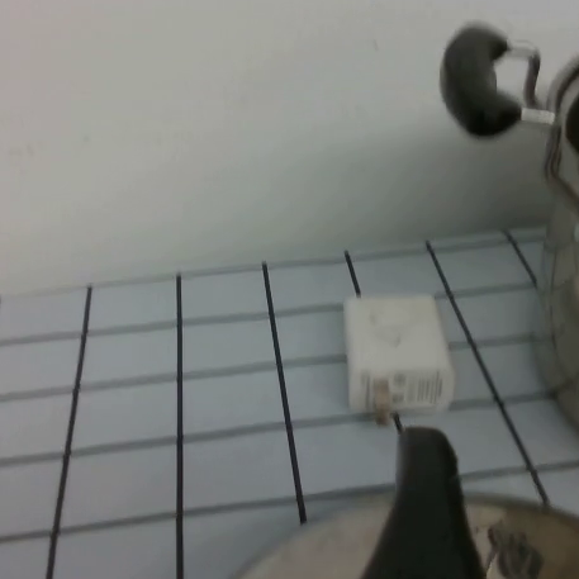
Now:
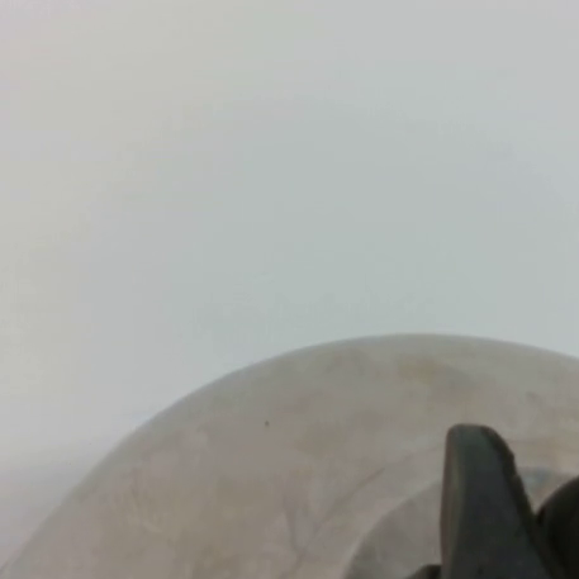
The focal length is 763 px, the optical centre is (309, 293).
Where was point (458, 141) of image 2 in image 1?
out of view
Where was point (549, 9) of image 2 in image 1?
out of view
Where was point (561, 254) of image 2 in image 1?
out of view
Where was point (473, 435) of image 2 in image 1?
on the gripper
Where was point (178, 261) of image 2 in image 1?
out of view
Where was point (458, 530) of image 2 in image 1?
on the gripper
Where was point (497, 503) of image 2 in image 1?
on the gripper
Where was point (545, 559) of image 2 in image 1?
on the gripper
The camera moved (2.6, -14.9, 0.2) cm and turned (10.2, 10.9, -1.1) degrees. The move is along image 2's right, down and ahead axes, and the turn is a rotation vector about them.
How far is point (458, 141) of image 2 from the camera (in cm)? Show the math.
Match in image 1: out of view, so can't triangulate
Estimated depth ≈ 39.7 cm
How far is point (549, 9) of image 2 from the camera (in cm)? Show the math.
Match in image 1: out of view, so can't triangulate
Estimated depth ≈ 38.3 cm
